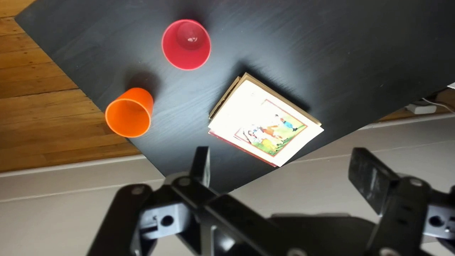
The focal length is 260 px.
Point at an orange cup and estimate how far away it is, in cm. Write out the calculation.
Location: (128, 110)
Edges: (112, 129), (152, 99)
Size in the image = sqrt((152 - 112)^2 + (129 - 99)^2) = 50 px
Real size: about 9.3 cm
Distance = focal length * real size / size in the image = 260 * 9.3 / 50 = 48.4 cm
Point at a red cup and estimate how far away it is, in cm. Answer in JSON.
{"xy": [185, 41], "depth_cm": 48.8}
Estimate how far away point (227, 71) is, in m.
0.518
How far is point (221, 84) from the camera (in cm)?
53.1
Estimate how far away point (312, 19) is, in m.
0.478
